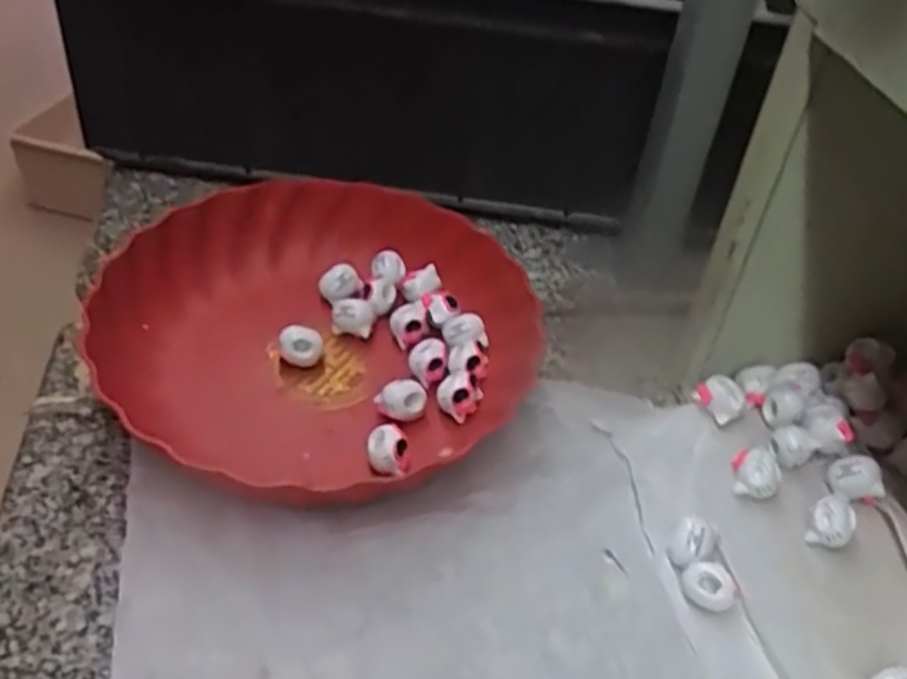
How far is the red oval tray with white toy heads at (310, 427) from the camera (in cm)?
48.8
